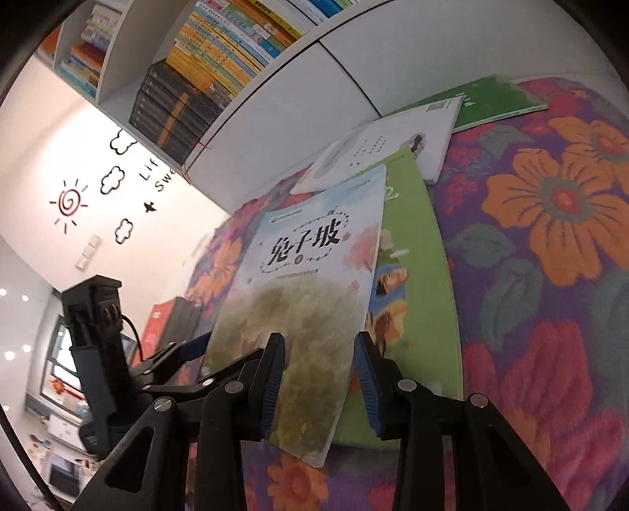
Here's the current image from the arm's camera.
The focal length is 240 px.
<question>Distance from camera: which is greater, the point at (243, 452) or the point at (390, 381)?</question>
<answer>The point at (243, 452)</answer>
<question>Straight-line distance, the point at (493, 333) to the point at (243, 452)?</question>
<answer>18.0 cm</answer>
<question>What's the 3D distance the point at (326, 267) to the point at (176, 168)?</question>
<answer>60.5 cm</answer>
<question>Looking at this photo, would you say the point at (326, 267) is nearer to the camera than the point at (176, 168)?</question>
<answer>Yes</answer>
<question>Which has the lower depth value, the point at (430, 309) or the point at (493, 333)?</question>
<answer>The point at (493, 333)</answer>
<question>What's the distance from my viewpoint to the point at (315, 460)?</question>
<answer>10.6 cm</answer>
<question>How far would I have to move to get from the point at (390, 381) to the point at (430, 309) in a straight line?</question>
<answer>5.0 cm</answer>
